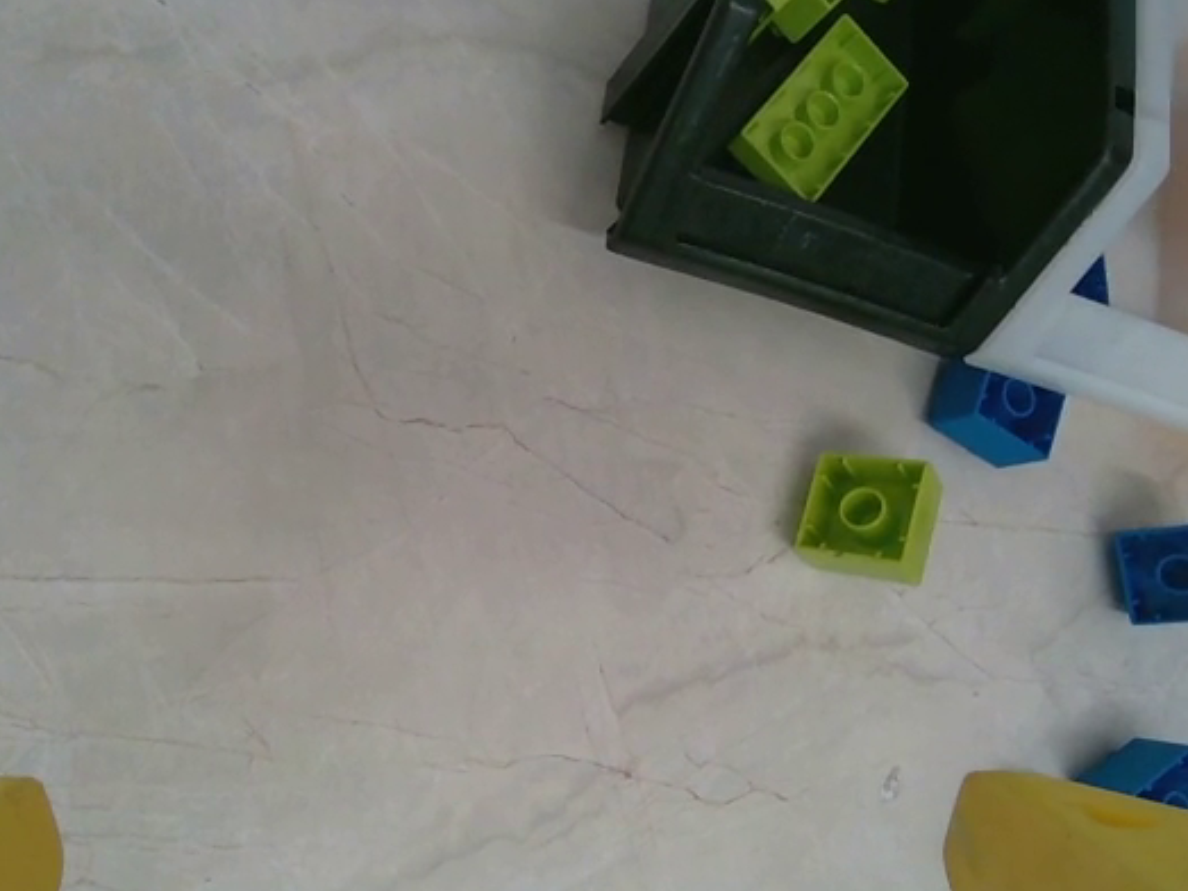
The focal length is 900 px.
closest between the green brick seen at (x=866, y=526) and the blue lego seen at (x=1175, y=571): The green brick
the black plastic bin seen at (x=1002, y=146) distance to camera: 26.2 cm
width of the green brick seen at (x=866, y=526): 3.5 cm
